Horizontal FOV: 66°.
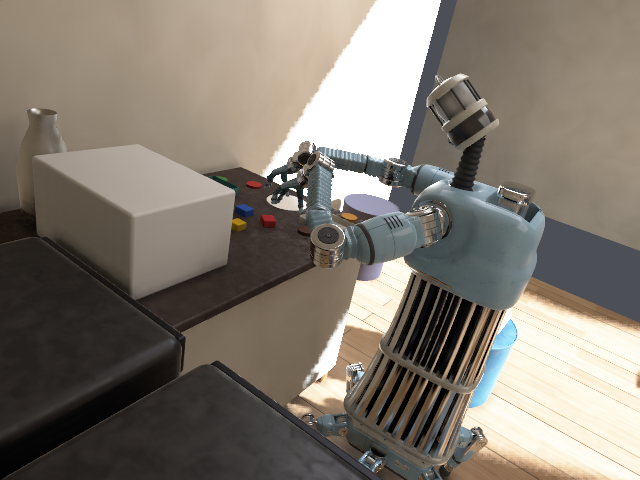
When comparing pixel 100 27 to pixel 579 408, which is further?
pixel 579 408

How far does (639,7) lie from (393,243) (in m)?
4.817

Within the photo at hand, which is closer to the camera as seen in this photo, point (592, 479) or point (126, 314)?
point (126, 314)

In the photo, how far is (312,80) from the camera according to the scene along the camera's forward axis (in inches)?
107.53

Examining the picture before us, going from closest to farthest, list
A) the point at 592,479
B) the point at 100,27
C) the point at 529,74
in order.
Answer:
the point at 100,27 < the point at 592,479 < the point at 529,74

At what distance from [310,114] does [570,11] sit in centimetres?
362.2

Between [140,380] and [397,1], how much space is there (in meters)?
2.877

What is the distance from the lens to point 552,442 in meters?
2.332

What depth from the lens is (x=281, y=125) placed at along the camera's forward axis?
266.8 cm

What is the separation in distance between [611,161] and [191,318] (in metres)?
5.069

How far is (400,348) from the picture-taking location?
1684mm

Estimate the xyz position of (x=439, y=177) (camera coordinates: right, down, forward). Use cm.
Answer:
(41.6, -21.8, 171.7)

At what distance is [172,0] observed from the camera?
1853mm

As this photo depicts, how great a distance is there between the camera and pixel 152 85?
75.90 inches

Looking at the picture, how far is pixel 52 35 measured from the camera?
156.4 cm

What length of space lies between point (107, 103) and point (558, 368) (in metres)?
2.739

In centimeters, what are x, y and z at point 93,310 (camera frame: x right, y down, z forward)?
(-53.2, 16.6, 115.7)

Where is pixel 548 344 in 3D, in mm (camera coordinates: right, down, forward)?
(1442, 659, 3110)

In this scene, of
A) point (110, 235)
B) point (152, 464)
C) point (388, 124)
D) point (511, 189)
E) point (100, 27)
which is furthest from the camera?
point (388, 124)

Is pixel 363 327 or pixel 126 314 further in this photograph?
pixel 363 327

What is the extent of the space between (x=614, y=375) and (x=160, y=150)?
2.833 m

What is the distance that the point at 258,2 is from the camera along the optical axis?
2196 mm

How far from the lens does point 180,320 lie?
128.9cm
